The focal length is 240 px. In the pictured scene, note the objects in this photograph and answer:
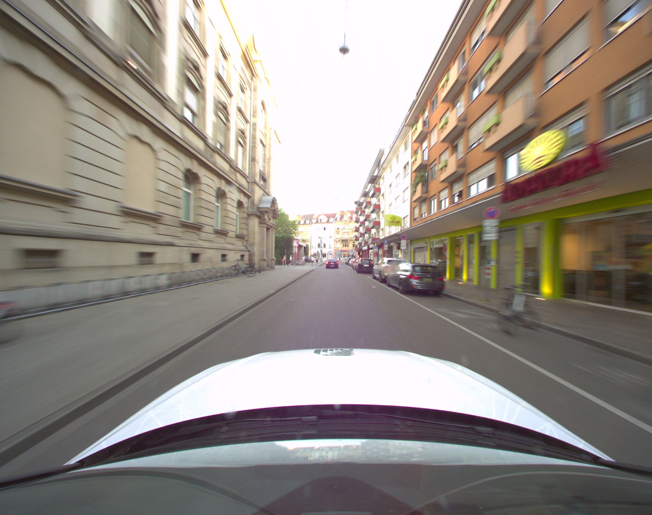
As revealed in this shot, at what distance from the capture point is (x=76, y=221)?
706cm

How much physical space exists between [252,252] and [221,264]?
5544 mm

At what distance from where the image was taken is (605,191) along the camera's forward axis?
263 inches

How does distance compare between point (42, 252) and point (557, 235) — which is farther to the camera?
point (557, 235)

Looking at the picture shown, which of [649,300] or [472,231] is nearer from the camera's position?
[649,300]

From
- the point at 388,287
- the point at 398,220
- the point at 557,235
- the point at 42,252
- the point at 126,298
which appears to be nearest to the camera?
the point at 42,252

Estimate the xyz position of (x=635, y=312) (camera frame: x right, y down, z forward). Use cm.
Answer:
(840, 153, 673)

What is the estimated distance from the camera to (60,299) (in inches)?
252

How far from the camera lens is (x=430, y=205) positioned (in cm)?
2051

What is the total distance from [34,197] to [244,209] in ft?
47.9

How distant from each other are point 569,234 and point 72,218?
58.4 ft

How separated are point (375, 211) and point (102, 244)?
38.5m

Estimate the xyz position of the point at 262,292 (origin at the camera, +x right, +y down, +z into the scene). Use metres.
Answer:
(-2.83, 1.49, 10.12)

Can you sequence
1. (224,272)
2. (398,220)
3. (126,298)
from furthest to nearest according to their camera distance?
(398,220), (224,272), (126,298)

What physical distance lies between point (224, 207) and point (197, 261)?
530 centimetres

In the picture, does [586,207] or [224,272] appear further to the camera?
[224,272]

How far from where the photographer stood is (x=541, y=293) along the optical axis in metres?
9.30

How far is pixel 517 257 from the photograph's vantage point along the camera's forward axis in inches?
416

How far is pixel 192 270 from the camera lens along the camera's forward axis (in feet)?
38.2

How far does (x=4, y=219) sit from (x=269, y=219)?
19045 mm

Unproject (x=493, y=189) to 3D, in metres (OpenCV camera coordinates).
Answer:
(8.12, -3.26, 12.15)

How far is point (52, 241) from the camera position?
6247 mm

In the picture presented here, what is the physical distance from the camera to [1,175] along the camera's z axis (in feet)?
18.1
